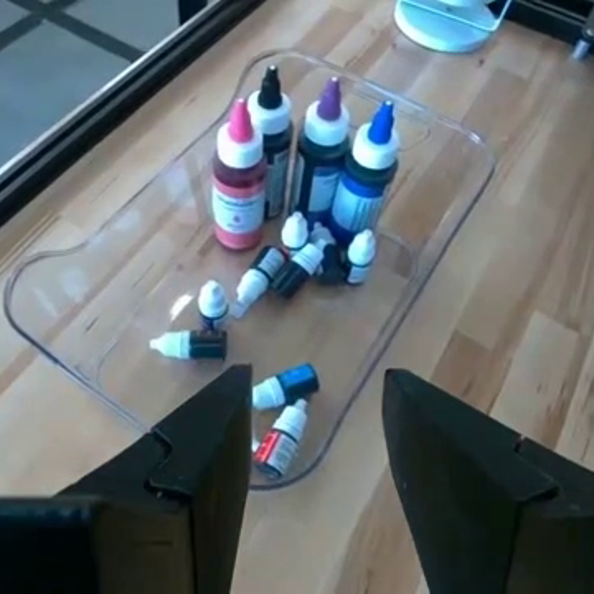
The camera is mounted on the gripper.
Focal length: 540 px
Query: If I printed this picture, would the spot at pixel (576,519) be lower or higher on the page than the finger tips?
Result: lower
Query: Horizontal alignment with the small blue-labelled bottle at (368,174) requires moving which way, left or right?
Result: right
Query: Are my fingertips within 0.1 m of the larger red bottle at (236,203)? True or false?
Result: false
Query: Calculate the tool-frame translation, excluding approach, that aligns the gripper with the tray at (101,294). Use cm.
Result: left: 13.4 / down: 6.6
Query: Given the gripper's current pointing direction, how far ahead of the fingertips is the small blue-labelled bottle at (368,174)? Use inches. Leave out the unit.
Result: 9.7
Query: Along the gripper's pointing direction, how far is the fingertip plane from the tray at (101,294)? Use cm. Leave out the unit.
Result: 25.3
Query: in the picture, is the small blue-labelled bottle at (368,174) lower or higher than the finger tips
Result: higher
